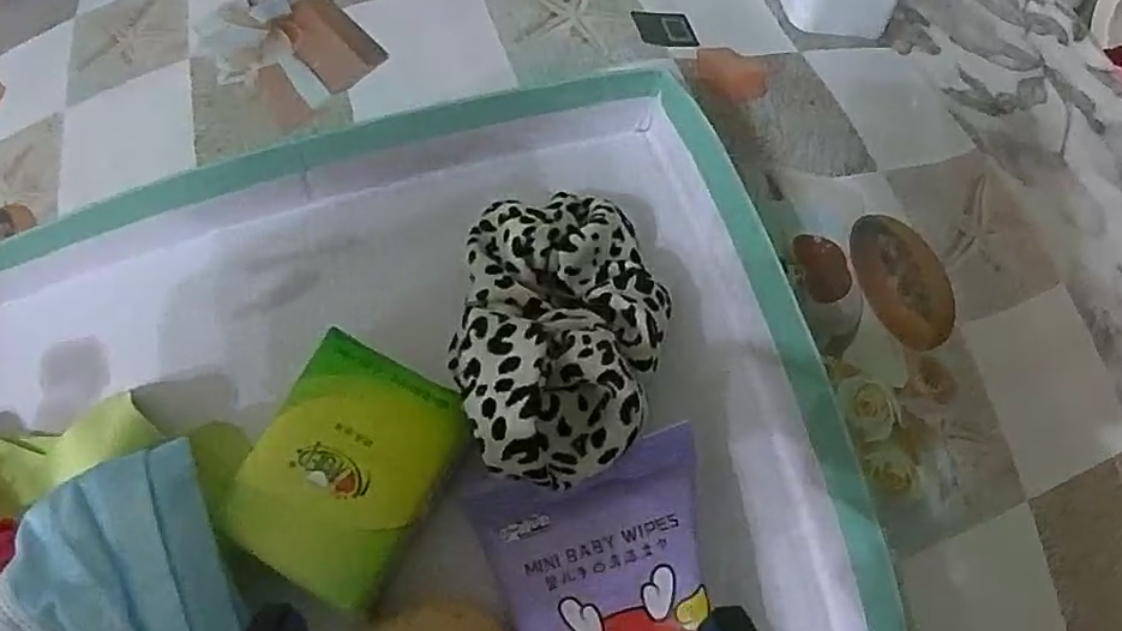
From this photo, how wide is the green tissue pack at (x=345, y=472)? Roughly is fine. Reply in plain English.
Around 47 mm across.
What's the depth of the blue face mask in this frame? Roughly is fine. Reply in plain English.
Roughly 163 mm from the viewpoint.
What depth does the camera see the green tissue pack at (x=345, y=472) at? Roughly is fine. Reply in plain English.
Estimated at 185 mm.
